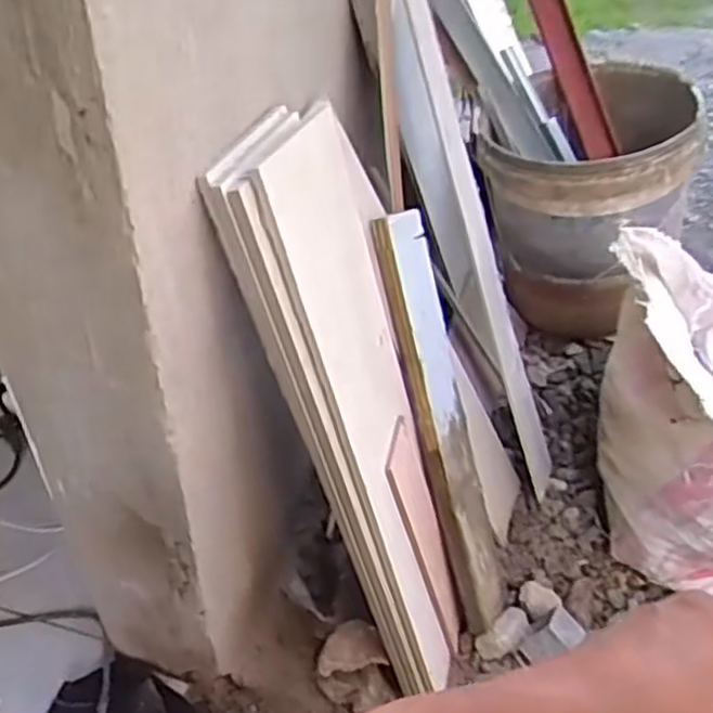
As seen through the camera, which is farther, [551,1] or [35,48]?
[551,1]

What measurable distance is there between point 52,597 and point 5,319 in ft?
1.391

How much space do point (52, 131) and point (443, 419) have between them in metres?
0.511

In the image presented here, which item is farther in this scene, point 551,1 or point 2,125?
point 551,1

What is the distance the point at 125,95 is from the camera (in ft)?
1.301

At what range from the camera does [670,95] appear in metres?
1.111

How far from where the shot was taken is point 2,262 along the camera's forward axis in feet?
1.549

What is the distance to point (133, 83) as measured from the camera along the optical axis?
1.320 ft

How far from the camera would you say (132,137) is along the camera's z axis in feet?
1.346

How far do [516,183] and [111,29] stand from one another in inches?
29.15

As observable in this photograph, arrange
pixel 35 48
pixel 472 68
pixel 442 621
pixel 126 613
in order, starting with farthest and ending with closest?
pixel 472 68
pixel 442 621
pixel 126 613
pixel 35 48

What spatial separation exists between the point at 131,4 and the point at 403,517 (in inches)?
19.75

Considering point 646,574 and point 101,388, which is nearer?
point 101,388

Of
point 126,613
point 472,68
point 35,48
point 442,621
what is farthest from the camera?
point 472,68

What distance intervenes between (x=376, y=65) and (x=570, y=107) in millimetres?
450

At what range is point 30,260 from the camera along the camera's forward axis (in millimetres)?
464

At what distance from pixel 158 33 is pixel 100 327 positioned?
182mm

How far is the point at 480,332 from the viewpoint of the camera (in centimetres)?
105.8

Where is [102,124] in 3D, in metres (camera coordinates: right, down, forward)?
(-0.133, -0.122, 0.392)

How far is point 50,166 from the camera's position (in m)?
0.416

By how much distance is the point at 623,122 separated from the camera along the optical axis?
1.162 m

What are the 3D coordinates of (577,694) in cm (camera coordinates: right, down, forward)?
(7.3, 11.1, 24.7)

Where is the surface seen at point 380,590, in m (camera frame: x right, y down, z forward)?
(0.022, 0.214, 0.686)
